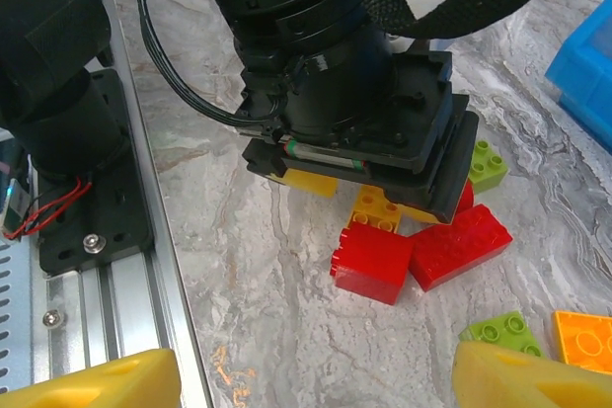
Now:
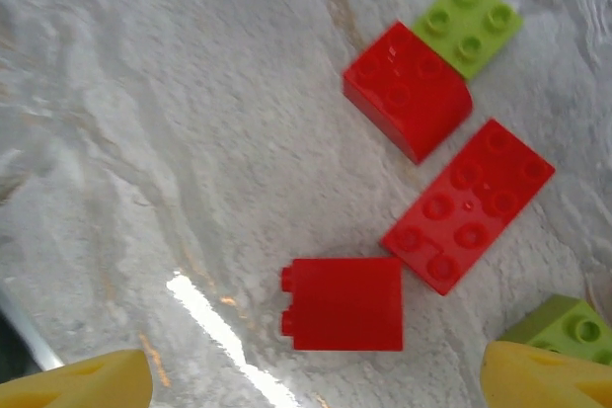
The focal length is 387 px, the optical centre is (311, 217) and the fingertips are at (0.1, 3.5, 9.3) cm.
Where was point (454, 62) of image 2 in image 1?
[468, 173]
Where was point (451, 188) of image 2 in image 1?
[450, 228]
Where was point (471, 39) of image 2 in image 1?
[479, 164]
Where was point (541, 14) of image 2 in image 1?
[521, 177]
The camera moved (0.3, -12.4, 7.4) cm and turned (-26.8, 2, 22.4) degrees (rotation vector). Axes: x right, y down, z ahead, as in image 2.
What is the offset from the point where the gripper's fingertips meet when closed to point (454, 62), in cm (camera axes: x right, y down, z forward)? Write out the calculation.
In image 1: (468, 173)
Lens distortion: small
Corrected for the turn = (468, 173) rotated by (26.8, -2, -22.4) degrees = (412, -103)
Parallax in y = -103 − 62 = -165 px
Pixels from centre = -103 − 217 = -320 px
Depth = (focal length × move down − pixels from centre × move ahead) / parallax = (387 × (-12.4) − (-320) × 7.4) / (-165) = (-4798.8 − (-2368)) / (-165) = -2430.8 / (-165) = 14.7 cm
Right of the camera = (x − centre x) × depth / focal length = (454 − 311) × 14.7 / 387 = 5.4 cm
Down from the camera = (y − centre y) × depth / focal length = (62 − 217) × 14.7 / 387 = -5.9 cm
From the fingertips = (right, down, depth) − fingertips = (5.4, -5.9, 14.7) − (0.1, 3.5, 9.3) = (5.3, -9.4, 5.4) cm
Is that point where the fingertips would close? no
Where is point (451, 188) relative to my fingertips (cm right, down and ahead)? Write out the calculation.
In image 1: (450, 228)
Lens distortion: small
Corrected for the turn = (450, 228) rotated by (26.8, -2, -22.4) degrees = (408, -21)
Parallax in y = -21 − 188 = -209 px
Pixels from centre = -21 − 217 = -238 px
Depth = (focal length × move down − pixels from centre × move ahead) / parallax = (387 × (-12.4) − (-238) × 7.4) / (-209) = (-4798.8 − (-1761.2)) / (-209) = -3037.6 / (-209) = 14.5 cm
Right of the camera = (x − centre x) × depth / focal length = (451 − 311) × 14.5 / 387 = 5.2 cm
Down from the camera = (y − centre y) × depth / focal length = (188 − 217) × 14.5 / 387 = -1.1 cm
From the fingertips = (right, down, depth) − fingertips = (5.2, -1.1, 14.5) − (0.1, 3.5, 9.3) = (5.1, -4.6, 5.2) cm
Is that point where the fingertips would close? no
